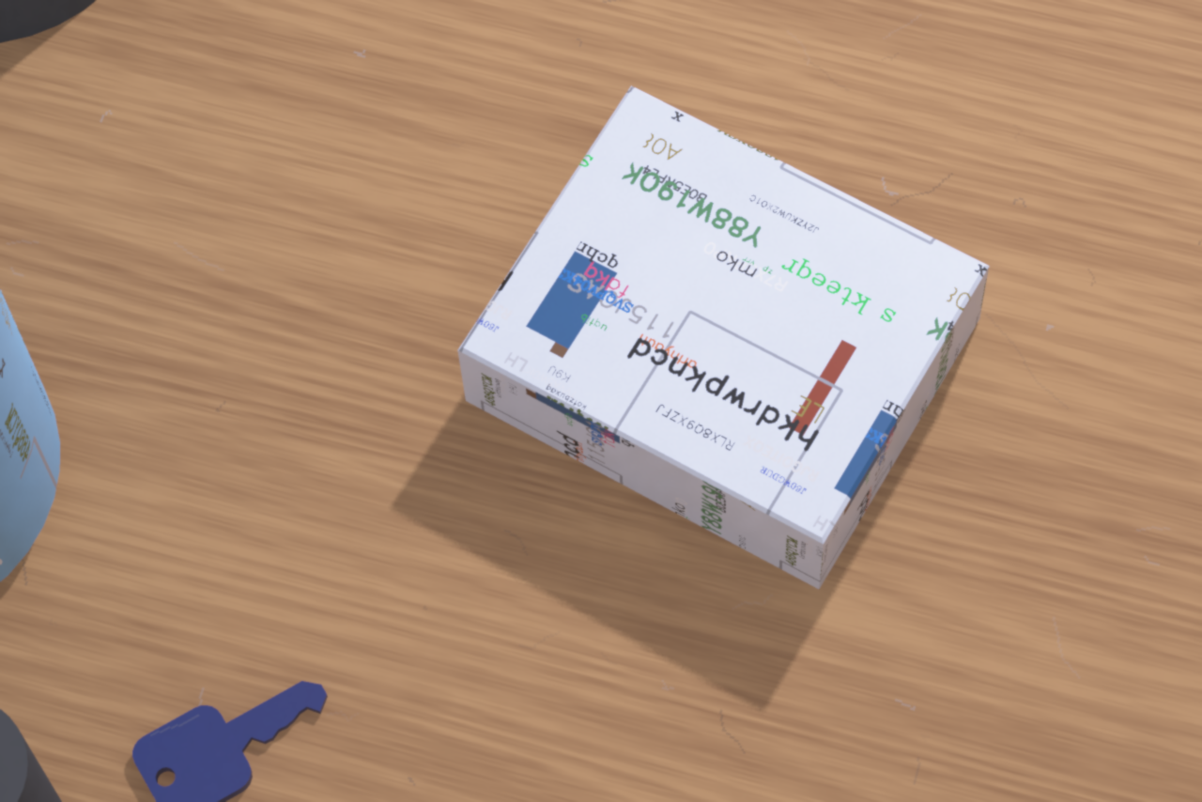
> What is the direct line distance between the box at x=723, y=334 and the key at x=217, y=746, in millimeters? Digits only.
132
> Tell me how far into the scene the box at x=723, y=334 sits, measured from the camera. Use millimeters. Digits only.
695
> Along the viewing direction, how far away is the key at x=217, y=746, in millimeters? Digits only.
689
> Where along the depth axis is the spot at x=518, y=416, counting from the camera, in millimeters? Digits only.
711
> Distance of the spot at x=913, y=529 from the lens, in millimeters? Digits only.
707
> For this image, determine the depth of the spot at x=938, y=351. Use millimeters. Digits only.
694
